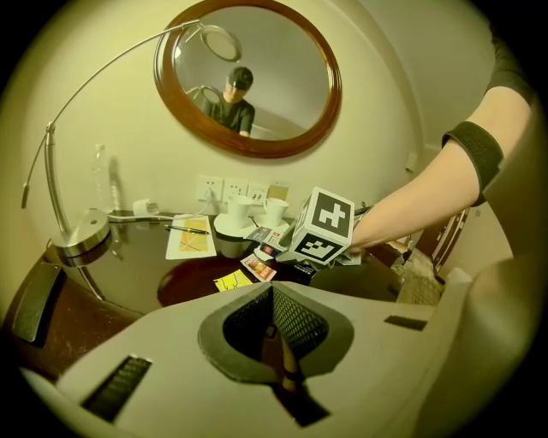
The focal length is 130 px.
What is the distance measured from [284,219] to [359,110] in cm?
81.8

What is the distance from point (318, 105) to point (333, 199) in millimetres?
580

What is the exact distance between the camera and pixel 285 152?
1.602 feet

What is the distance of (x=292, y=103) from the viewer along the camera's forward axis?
16.53 inches

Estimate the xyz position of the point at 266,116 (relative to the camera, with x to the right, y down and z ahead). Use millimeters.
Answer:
(-17, -362, 407)

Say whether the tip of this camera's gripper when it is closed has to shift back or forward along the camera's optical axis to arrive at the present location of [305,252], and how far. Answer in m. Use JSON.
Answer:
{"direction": "forward", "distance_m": 0.071}

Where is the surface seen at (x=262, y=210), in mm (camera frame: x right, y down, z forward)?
(-39, -24, 573)

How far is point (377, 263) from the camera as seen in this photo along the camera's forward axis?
43.3cm

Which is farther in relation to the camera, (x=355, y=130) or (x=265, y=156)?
(x=355, y=130)

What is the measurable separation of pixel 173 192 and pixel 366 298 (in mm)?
677

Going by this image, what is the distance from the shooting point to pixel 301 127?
47.9 centimetres

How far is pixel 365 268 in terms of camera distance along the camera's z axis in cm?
38.9

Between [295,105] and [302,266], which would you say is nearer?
[302,266]

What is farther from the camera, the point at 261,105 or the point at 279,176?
the point at 279,176

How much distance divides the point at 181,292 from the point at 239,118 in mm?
505

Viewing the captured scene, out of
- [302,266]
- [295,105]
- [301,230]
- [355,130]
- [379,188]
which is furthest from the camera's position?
[379,188]

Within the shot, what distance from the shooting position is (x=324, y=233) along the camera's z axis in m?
0.144

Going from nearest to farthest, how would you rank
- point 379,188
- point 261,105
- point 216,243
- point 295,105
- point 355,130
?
1. point 216,243
2. point 261,105
3. point 295,105
4. point 355,130
5. point 379,188

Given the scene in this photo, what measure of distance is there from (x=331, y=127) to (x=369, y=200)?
2.711ft

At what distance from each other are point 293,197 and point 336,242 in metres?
0.496

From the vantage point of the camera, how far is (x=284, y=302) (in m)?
0.085

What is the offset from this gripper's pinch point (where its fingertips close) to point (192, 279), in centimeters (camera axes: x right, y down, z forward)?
(-16.1, 7.1, 10.4)

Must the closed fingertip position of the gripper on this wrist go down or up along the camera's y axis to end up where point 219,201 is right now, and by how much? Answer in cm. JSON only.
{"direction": "up", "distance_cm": 10.7}

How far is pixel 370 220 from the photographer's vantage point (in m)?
0.167

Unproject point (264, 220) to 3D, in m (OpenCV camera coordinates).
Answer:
(-0.028, 0.019, 0.511)

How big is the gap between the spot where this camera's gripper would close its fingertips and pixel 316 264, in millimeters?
118

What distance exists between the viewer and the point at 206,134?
1.132 feet
